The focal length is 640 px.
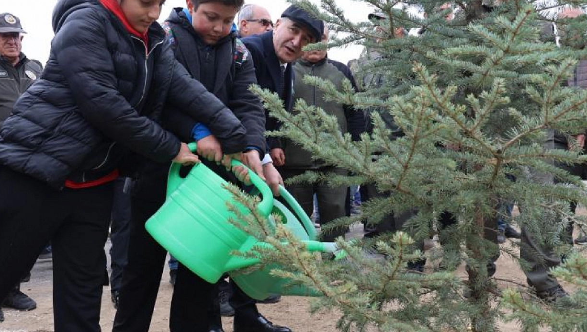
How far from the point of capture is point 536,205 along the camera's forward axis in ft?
7.57

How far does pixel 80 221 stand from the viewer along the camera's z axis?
2591mm

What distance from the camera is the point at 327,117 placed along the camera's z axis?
7.40 ft

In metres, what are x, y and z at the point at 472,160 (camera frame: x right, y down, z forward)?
(0.64, -0.02, 2.29)

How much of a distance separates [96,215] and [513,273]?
410cm

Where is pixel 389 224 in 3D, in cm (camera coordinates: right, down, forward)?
(83, 51, 551)

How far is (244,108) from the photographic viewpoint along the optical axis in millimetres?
3076

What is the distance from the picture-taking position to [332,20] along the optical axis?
9.29 ft

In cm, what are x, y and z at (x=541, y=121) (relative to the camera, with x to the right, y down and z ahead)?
(75, -13, 193)

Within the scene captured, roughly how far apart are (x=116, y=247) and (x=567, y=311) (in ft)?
11.1

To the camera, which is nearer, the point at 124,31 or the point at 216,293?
the point at 124,31

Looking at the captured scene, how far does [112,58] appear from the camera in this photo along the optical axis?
247 cm

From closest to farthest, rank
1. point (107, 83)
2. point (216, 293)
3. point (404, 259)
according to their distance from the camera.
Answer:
point (404, 259) < point (107, 83) < point (216, 293)

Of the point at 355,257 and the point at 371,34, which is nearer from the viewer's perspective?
the point at 355,257

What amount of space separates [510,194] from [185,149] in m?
1.27

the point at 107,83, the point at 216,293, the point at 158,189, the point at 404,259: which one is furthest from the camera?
the point at 216,293

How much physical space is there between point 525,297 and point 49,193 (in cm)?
187

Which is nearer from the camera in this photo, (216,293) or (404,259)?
(404,259)

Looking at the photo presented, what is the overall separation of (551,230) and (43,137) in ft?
6.43

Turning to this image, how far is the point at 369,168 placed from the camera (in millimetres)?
2166

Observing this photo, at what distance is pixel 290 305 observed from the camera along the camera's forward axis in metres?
4.45

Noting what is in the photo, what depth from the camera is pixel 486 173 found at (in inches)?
90.8

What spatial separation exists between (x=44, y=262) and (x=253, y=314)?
13.3 ft
